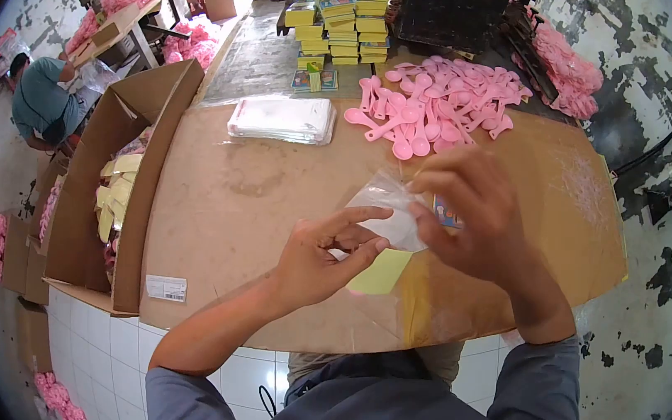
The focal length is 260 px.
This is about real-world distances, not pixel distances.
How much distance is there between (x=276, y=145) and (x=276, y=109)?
0.223ft

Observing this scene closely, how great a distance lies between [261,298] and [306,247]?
3.27 inches

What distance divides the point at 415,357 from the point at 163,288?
0.49 m

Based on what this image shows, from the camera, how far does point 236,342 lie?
10.88 inches

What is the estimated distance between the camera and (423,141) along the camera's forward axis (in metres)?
0.42

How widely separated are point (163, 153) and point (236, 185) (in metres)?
0.20

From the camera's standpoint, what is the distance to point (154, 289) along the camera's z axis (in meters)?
0.34

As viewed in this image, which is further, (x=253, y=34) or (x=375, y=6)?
(x=253, y=34)

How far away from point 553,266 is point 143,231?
799mm

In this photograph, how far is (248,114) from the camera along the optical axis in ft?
1.41

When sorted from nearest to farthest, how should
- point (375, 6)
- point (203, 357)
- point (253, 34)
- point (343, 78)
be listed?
point (203, 357), point (375, 6), point (343, 78), point (253, 34)

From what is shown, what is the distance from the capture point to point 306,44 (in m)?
0.47

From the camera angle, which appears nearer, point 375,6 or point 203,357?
point 203,357

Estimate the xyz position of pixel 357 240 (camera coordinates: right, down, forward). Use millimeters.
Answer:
(22, 32, 264)

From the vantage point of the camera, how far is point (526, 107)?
1.673ft

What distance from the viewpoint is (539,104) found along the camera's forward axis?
52.1cm

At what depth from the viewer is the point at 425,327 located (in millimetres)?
335

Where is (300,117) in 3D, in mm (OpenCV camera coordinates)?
(-62, -160, 421)

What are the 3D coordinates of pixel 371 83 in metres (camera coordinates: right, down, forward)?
(0.075, -0.267, 0.487)

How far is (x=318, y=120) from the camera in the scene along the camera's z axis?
41.8 cm

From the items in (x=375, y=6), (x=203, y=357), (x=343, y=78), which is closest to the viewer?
(x=203, y=357)

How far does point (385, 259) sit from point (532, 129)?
53.4 cm
